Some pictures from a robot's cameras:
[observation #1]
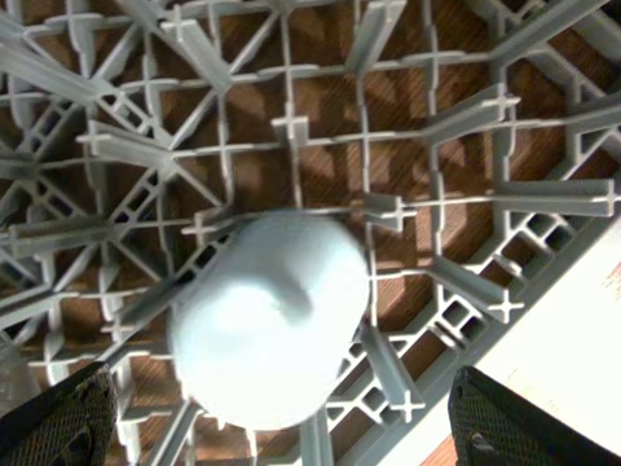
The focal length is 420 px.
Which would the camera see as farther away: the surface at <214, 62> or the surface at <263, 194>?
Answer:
surface at <263, 194>
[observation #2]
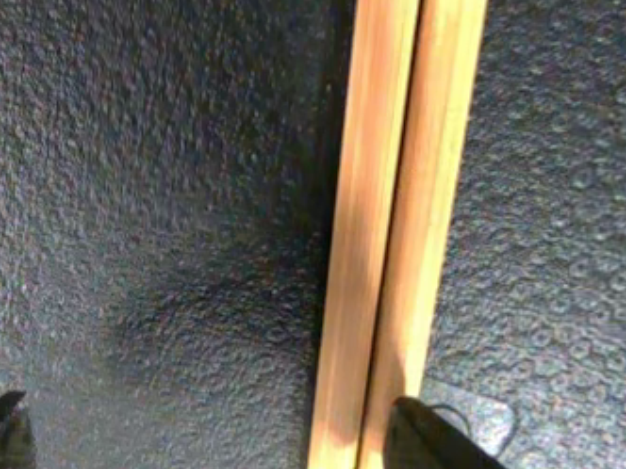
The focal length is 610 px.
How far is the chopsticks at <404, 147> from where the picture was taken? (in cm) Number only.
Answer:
9.3
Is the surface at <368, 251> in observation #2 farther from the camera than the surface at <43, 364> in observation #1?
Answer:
nope
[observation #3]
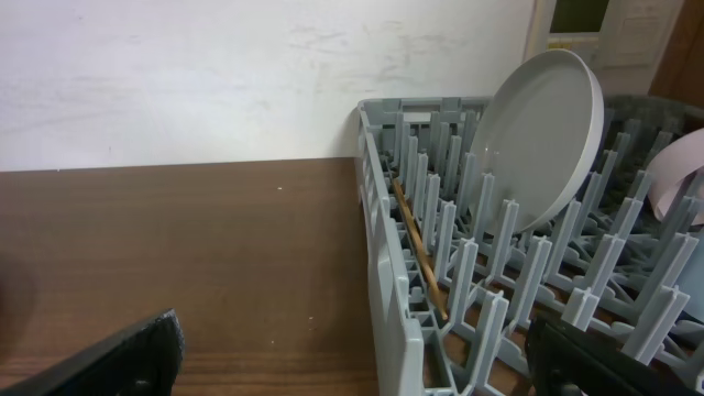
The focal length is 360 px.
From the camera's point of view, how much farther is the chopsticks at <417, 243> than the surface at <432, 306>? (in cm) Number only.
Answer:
7.0
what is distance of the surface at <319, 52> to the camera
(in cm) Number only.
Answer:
53.7
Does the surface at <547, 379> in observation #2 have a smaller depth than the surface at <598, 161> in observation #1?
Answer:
yep
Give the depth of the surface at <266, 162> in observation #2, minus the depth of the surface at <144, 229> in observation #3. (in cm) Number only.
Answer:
-34.8
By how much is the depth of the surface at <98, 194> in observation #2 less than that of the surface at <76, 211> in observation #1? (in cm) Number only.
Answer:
13.7
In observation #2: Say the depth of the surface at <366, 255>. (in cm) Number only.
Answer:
9.7
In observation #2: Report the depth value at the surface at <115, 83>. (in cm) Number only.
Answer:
8.6
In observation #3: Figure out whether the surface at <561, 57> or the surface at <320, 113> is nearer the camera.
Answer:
surface at <561, 57>
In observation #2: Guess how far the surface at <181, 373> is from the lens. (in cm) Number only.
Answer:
10.4
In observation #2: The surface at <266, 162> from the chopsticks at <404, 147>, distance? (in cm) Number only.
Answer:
2.0
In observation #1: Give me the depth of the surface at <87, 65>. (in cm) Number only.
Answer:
22.0
